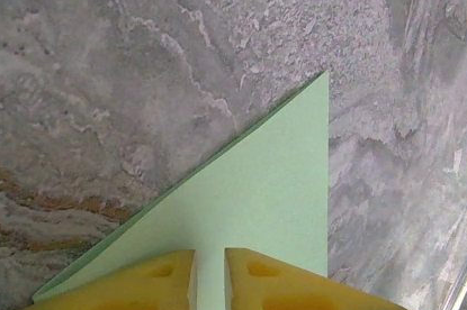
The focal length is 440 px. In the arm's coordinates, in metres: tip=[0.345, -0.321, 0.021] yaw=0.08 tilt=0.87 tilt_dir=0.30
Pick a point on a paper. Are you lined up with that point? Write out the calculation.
Paper: pixel (257, 197)
Where the gripper would land if lowered straight down: (184, 260)
Offset right in the image ≈ 0.027 m
Offset up in the image ≈ 0.005 m
Image right, in the arm's axes = (cos(yaw), sin(yaw)) = (cos(0.08), sin(0.08)) = (0.997, 0.080)
Image up, in the arm's axes = (-sin(yaw), cos(yaw)) = (-0.080, 0.997)
Move = offset right * image right + offset up * image up = 0.027 * (0.997, 0.080) + 0.005 * (-0.080, 0.997) = (0.027, 0.007) m
Target = tip + move = (0.345, -0.321) + (0.027, 0.007) = (0.372, -0.314) m
Distance to move = sqrt(0.027^2 + 0.007^2) = 0.028 m
Lined up (within 0.02 m)? 0.028 >= 0.02, so no
